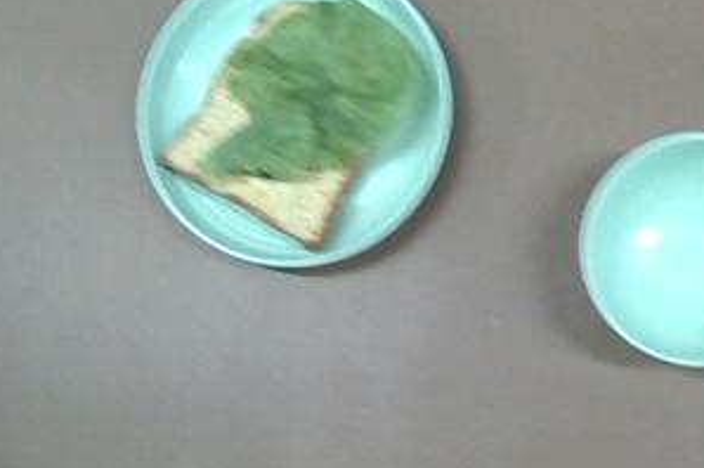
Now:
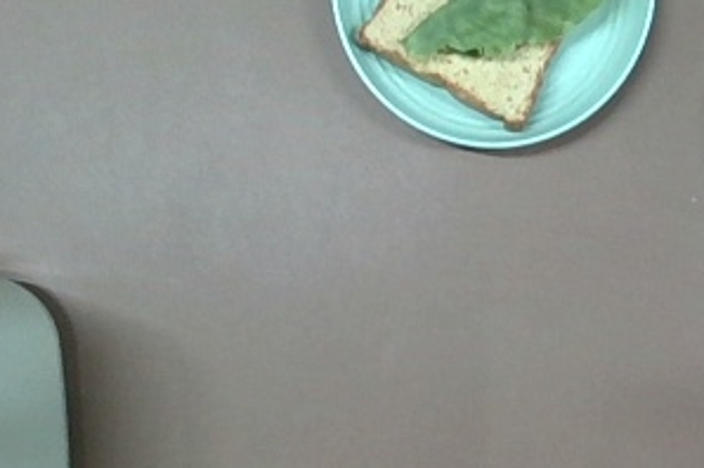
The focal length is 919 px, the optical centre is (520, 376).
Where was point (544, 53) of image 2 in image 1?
[340, 175]
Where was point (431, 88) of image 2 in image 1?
[235, 208]
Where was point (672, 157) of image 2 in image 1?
[472, 278]
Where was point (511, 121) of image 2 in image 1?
[307, 241]
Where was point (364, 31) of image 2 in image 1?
[167, 154]
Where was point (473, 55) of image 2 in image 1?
[266, 177]
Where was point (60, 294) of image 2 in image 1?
out of view
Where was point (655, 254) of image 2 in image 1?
[454, 374]
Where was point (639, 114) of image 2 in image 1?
[439, 236]
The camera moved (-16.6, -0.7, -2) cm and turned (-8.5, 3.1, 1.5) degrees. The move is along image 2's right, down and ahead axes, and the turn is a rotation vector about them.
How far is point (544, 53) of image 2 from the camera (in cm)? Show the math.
In image 1: (340, 175)
Lens distortion: small
Corrected for the turn = (340, 175) rotated by (8.5, -3.1, -1.5) degrees = (271, 28)
Disparity in x = 271 - 544 = -273 px
Pixels from centre = 271 - 520 = -249 px
Depth = (focal length * move right - pixels from centre * move ahead) / disparity = (919 * (-16.6) - (-249) * (-2)) / (-273) = (-15255.4 - 498) / (-273) = -15753.4 / (-273) = 57.7 cm
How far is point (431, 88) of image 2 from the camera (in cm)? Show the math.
In image 1: (235, 208)
Lens distortion: small
Corrected for the turn = (235, 208) rotated by (8.5, -3.1, -1.5) degrees = (160, 66)
Disparity in x = 160 - 431 = -271 px
Pixels from centre = 160 - 520 = -360 px
Depth = (focal length * move right - pixels from centre * move ahead) / disparity = (919 * (-16.6) - (-360) * (-2)) / (-271) = (-15255.4 - 720) / (-271) = -15975.4 / (-271) = 58.9 cm
